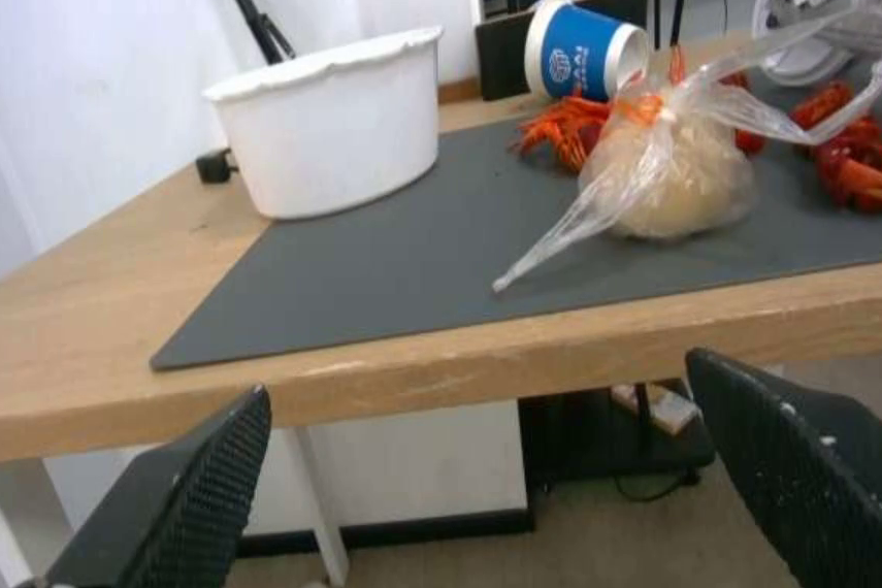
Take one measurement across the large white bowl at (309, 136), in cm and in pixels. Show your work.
True span ≈ 18.4 cm
Opposite edges: (235, 158), (437, 99)
Span in the image = sqrt((437 - 235)^2 + (158 - 99)^2) = 210 px
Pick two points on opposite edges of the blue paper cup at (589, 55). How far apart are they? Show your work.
True span ≈ 13.1 cm
Opposite edges: (527, 40), (645, 70)
Span in the image = sqrt((645 - 527)^2 + (70 - 40)^2) = 122 px
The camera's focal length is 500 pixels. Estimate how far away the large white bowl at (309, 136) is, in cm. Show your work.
Distance from the camera = focal length * true span / span in the image = 500 * 18.4 / 210 = 43.8 cm
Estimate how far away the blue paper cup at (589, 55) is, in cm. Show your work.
Distance from the camera = focal length * true span / span in the image = 500 * 13.1 / 122 = 53.7 cm
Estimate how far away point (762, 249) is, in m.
0.247
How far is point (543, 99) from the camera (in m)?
0.630
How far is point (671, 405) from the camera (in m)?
1.244
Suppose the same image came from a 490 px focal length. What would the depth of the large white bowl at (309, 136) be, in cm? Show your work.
Distance from the camera = focal length * true span / span in the image = 490 * 18.4 / 210 = 42.9 cm
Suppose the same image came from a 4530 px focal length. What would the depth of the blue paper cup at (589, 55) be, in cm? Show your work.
Distance from the camera = focal length * true span / span in the image = 4530 * 13.1 / 122 = 486.4 cm
